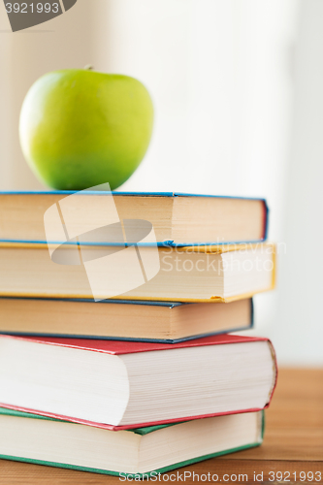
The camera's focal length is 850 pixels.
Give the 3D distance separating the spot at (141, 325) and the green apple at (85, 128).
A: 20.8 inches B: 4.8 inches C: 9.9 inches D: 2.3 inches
B: 4.8 inches
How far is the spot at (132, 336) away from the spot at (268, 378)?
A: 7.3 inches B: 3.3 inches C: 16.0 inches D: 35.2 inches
B: 3.3 inches
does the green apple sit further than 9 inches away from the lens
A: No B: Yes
B: Yes
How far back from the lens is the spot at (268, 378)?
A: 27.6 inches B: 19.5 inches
B: 19.5 inches
